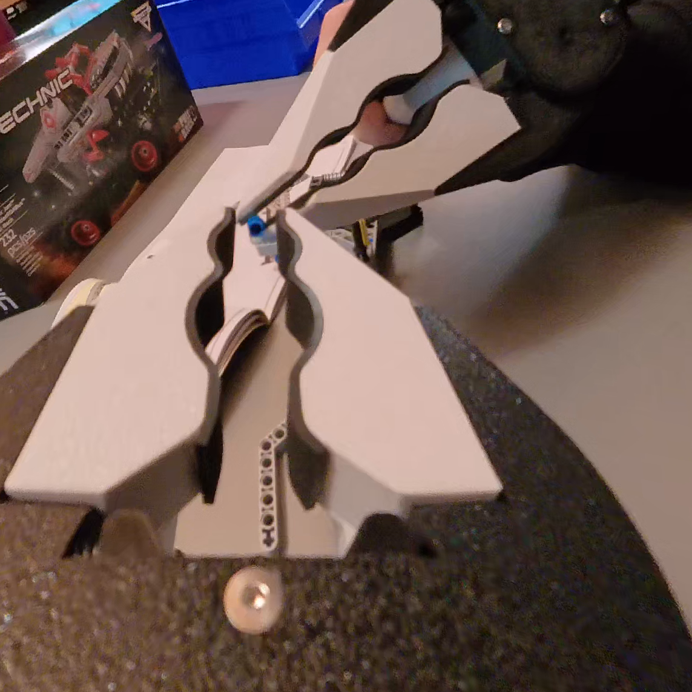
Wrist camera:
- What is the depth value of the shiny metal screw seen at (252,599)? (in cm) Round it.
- 6 cm
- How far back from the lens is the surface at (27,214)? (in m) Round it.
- 0.30 m
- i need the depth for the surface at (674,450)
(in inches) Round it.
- 8 in
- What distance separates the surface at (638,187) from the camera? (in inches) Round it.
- 12 in
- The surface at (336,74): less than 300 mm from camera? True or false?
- true
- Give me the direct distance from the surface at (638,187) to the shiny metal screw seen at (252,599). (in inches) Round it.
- 13 in
